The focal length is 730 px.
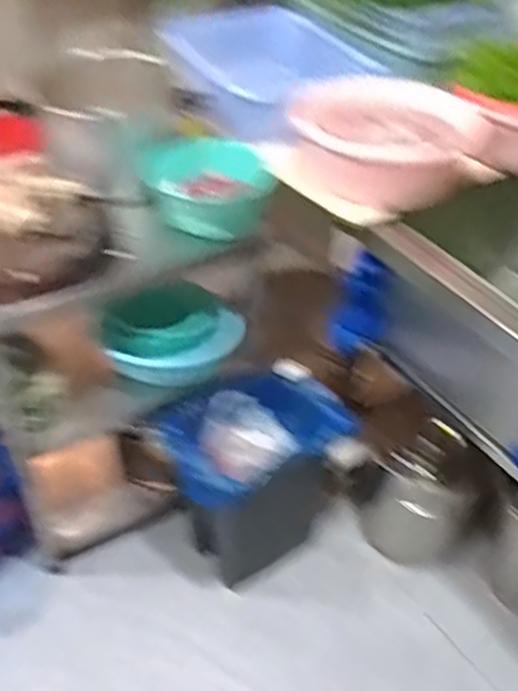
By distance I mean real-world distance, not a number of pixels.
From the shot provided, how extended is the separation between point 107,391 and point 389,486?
0.69m

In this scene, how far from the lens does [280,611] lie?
162.1 centimetres

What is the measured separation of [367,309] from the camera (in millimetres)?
1570

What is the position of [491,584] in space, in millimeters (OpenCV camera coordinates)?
(526, 544, 1563)

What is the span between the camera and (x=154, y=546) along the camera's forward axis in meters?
1.67

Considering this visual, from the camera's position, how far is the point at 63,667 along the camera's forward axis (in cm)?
150.2

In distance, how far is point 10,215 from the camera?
55.49 inches

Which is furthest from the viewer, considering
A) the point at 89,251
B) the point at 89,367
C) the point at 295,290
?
the point at 295,290

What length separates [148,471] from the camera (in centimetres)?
162.1

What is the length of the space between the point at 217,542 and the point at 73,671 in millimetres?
433

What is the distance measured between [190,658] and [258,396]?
61.6 cm

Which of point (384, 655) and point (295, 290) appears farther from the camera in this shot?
point (295, 290)

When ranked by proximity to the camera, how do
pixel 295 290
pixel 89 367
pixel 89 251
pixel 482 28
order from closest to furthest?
pixel 89 251 → pixel 89 367 → pixel 482 28 → pixel 295 290

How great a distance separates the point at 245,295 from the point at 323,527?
631mm

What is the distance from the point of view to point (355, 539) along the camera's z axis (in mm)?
1677

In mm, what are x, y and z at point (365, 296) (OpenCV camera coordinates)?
(221, -87, 1556)

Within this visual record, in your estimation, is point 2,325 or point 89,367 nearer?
point 2,325

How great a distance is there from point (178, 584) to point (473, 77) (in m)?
1.26

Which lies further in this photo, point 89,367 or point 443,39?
point 443,39

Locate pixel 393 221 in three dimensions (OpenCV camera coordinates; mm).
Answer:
(244, -207, 1380)

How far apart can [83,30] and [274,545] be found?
192.6cm

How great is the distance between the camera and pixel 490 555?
5.168ft

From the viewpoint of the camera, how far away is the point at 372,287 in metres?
1.53
